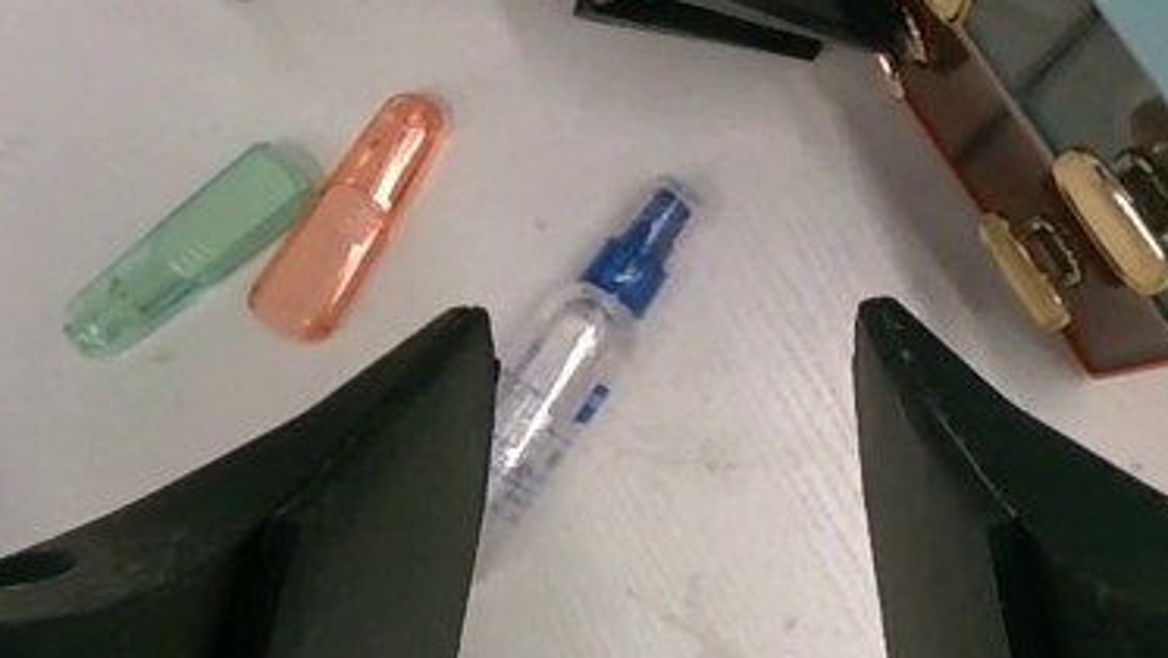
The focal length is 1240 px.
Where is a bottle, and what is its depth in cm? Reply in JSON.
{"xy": [568, 355], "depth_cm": 36.1}
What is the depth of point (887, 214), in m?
0.405
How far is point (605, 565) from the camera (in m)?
0.374
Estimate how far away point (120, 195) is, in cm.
39.3
